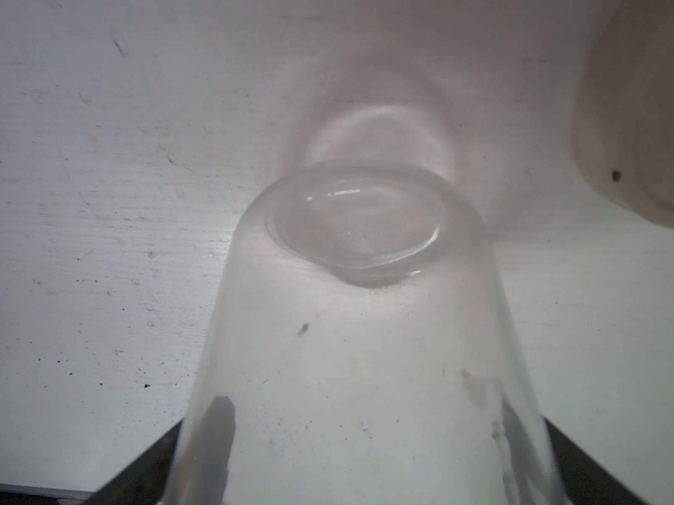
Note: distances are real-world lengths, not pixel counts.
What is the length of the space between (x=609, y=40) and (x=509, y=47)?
0.091 ft

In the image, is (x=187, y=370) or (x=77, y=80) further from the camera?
(x=187, y=370)

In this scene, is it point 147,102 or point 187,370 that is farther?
point 187,370

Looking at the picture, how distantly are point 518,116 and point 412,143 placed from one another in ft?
0.12

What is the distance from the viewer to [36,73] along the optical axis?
0.347 feet

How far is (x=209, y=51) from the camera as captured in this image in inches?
3.72

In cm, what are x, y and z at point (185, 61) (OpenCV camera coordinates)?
(-4.9, -5.9, 9.7)

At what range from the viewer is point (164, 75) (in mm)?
100

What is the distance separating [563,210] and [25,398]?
360mm

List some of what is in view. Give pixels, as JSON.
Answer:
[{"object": "beige lid", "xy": [672, 110]}, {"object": "glass", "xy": [362, 219]}]

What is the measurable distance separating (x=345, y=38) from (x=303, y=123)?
0.03m

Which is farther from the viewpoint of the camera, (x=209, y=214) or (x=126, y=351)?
(x=126, y=351)

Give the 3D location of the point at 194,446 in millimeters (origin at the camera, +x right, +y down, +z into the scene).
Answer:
(-40, 52, 85)

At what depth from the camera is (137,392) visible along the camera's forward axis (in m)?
0.21

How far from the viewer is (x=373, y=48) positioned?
0.09 meters

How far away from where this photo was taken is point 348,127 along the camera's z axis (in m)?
0.10

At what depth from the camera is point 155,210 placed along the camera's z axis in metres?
0.13

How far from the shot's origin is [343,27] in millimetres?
86
